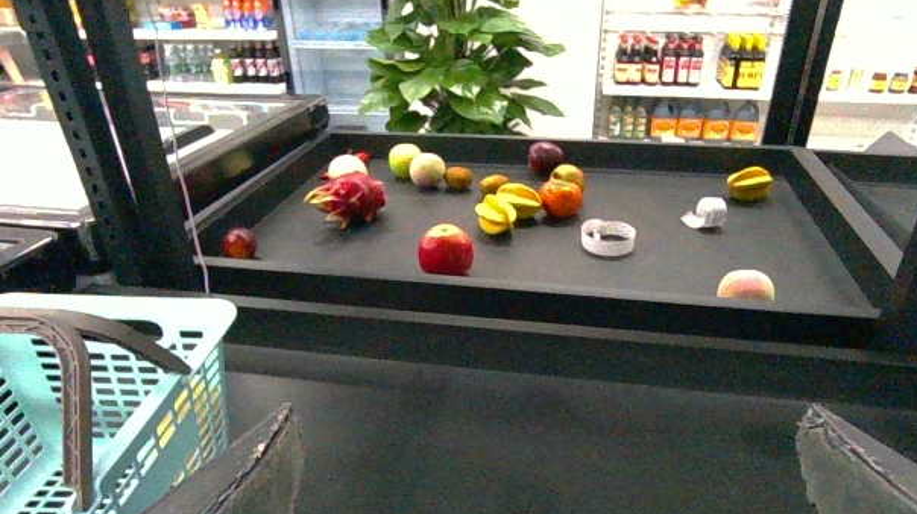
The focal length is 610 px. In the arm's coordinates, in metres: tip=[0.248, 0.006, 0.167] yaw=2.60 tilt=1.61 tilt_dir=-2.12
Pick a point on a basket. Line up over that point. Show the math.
Basket: at (135, 428)
Where the gripper would land: below the picture
Offset right in the picture ≈ -0.264 m
Offset up in the picture ≈ 0.253 m
Picture right, in the arm's axes = (cos(yaw), sin(yaw)) = (cos(2.60), sin(2.60)) = (-0.857, 0.516)
Picture up, in the arm's axes = (-sin(yaw), cos(yaw)) = (-0.516, -0.857)
Move = offset right × picture right + offset up × picture up = -0.264 × (-0.857, 0.516) + 0.253 × (-0.516, -0.857) = (0.096, -0.353) m
New position = tip + move = (0.248, 0.006) + (0.096, -0.353) = (0.344, -0.347) m
Distance to move = √(0.096² + (-0.353)²) = 0.366 m
Already lined up (within 0.02 m)? 0.366 ≥ 0.02, so no
